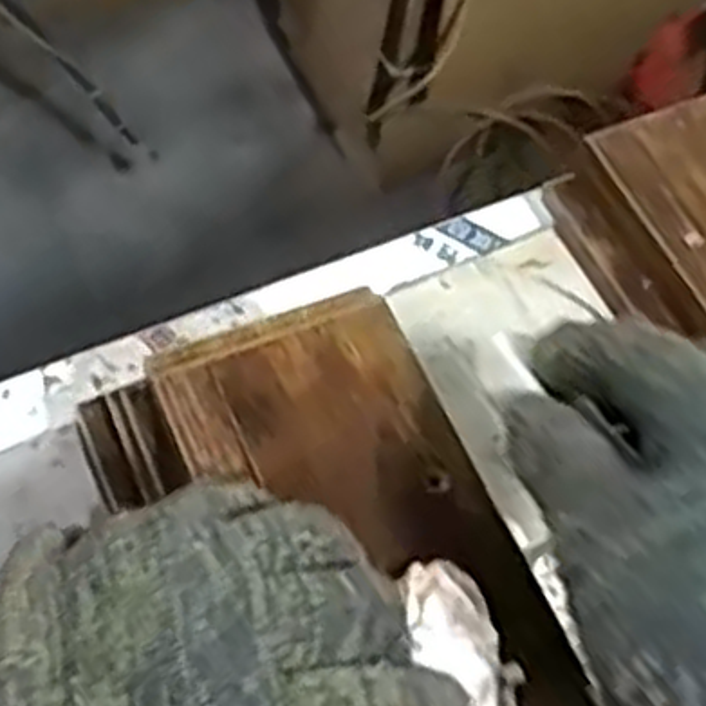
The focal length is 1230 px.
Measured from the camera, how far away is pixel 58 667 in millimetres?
314

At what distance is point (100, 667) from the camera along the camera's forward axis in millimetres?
307

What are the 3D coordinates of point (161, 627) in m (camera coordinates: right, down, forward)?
(-0.047, 0.066, 0.307)

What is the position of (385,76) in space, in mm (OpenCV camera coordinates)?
(40, -340, 1490)

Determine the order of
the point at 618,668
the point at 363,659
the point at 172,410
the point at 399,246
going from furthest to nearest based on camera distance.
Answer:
the point at 399,246 > the point at 172,410 > the point at 363,659 > the point at 618,668

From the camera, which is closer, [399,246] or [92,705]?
[92,705]

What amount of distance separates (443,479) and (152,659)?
5.16 inches

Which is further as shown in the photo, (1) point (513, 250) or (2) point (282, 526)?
(1) point (513, 250)

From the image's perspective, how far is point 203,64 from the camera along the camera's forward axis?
5.734ft

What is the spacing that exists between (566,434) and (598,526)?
0.04 m

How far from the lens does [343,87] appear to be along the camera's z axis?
1670 millimetres

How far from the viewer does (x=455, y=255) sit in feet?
1.94

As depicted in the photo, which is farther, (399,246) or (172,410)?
(399,246)

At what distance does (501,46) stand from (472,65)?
4.9 cm

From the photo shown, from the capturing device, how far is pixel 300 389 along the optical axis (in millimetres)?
409

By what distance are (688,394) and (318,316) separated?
0.14 m

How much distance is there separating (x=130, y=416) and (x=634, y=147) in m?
0.27

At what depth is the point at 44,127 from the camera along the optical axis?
5.548ft

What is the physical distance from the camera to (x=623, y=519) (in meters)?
0.30

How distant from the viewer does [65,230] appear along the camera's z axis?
5.404 feet

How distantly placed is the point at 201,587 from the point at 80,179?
140.9 cm

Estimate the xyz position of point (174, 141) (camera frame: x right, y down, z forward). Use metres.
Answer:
(-0.254, -0.300, 1.712)

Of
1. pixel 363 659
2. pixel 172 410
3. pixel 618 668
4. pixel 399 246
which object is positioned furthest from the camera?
pixel 399 246
